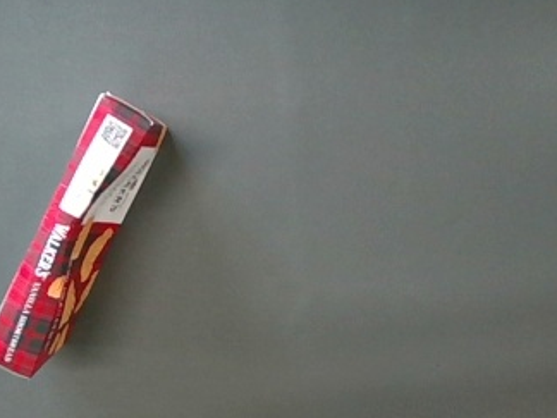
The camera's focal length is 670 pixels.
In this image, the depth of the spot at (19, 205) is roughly 55 cm.
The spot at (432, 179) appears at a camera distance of 58 cm.
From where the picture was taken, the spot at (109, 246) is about 55 cm away.
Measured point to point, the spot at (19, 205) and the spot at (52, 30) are 15 cm apart.
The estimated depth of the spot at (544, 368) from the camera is 59 cm.
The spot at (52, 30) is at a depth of 55 cm.
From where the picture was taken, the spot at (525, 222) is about 58 cm away.
